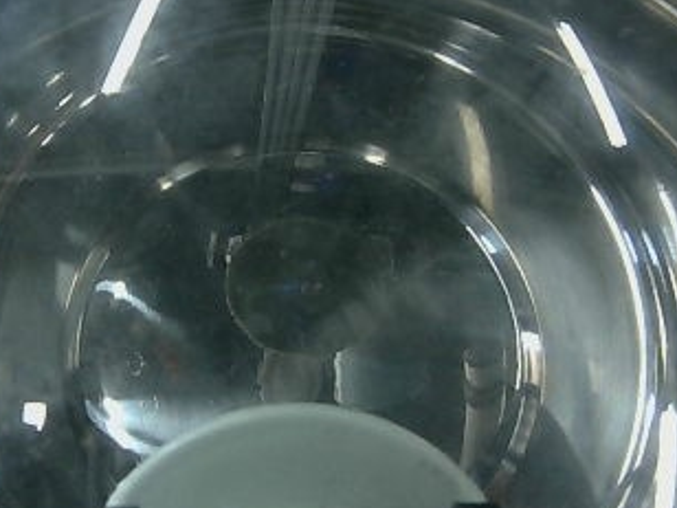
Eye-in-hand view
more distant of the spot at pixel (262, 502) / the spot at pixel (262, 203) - the spot at pixel (262, 203)
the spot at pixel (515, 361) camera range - 27.7 cm
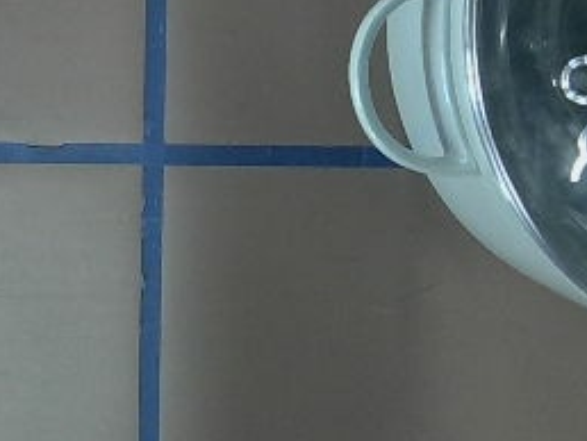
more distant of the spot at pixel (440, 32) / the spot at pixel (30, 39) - the spot at pixel (30, 39)
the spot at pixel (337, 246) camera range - 49.9 cm
